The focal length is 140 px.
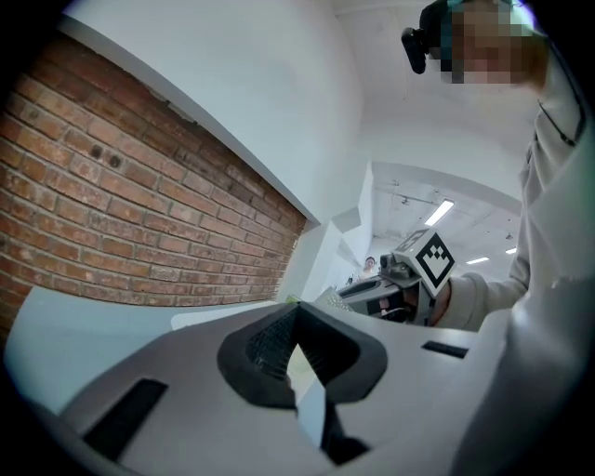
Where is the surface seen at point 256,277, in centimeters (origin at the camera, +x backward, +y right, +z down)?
(-82.4, -25.2, 25.7)

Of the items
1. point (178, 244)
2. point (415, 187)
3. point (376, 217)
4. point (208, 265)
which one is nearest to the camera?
point (178, 244)

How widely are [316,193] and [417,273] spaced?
0.79 m

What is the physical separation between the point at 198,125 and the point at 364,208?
1263 mm

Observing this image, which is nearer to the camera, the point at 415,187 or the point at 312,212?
the point at 312,212

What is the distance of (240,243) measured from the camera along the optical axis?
2.182ft

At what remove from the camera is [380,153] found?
1.05m

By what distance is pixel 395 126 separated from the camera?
102.4 cm

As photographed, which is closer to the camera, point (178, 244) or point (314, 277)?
point (178, 244)

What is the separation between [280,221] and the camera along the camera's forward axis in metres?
0.87

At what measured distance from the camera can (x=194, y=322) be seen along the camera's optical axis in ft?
0.77

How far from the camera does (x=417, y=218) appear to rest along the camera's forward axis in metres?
3.06

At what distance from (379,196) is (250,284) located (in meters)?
3.36

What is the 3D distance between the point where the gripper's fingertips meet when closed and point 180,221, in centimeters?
53.4

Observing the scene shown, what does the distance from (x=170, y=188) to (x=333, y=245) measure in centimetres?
115.4

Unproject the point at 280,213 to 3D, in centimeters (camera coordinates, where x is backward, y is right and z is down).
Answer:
(-84.7, -10.3, -13.8)

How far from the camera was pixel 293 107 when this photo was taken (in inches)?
19.43

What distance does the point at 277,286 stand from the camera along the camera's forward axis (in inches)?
40.98

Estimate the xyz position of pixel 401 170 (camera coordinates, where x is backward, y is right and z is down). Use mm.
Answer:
(-1009, 918, -577)

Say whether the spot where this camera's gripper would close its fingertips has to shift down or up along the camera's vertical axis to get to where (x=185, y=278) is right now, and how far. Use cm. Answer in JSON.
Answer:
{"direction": "down", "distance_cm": 12.1}

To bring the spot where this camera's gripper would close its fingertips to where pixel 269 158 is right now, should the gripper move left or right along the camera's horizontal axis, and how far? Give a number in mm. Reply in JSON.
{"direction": "left", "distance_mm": 116}

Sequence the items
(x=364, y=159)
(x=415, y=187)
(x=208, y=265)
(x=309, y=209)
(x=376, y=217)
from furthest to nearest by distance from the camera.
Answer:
(x=376, y=217)
(x=415, y=187)
(x=364, y=159)
(x=309, y=209)
(x=208, y=265)

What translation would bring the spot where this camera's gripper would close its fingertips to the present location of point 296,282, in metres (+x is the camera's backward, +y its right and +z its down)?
(-0.903, -0.016, 0.292)

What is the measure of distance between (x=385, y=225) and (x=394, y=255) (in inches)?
199.56

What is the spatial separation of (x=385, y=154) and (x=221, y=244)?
1428 mm

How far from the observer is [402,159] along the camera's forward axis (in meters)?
0.95
